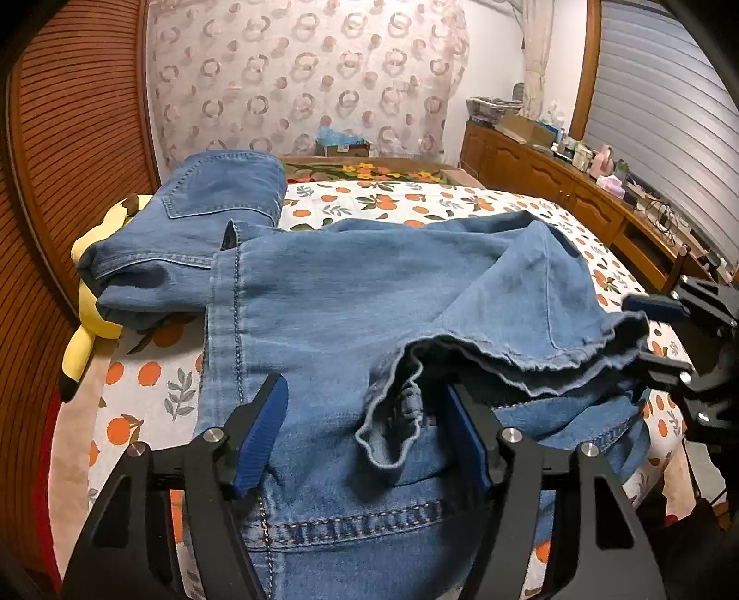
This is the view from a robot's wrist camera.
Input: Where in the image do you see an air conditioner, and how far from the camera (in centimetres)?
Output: Not visible
Input: Which one is less deep in the scene, the orange-print sheet near (x=416, y=203) or point (x=340, y=79)?
Output: orange-print sheet near (x=416, y=203)
